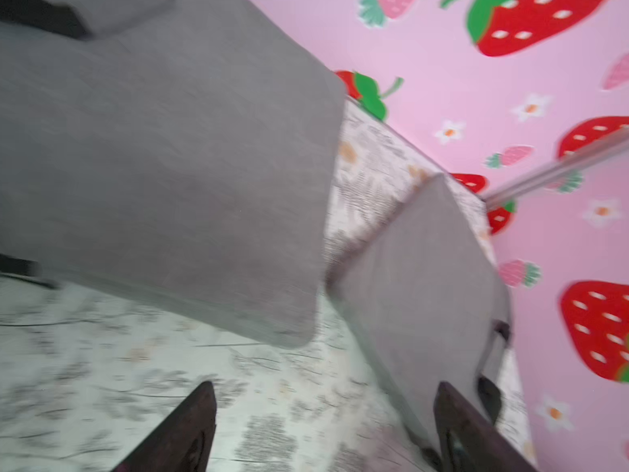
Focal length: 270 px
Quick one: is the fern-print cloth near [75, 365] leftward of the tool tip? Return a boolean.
true
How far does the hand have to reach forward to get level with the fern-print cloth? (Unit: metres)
approximately 0.068 metres
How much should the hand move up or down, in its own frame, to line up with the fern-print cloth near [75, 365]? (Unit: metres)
0.071 metres down
